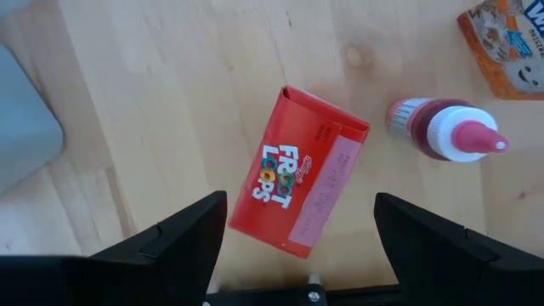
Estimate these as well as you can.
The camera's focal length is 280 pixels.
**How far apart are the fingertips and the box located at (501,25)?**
about 176 millimeters

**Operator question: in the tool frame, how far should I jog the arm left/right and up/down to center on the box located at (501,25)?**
131 millimeters to the right; 74 millimeters up

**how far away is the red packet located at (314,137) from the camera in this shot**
about 119 millimeters

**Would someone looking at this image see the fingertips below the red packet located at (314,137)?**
yes

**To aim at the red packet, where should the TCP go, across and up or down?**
7 millimeters to the right; 22 millimeters up

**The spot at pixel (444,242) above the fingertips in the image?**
no

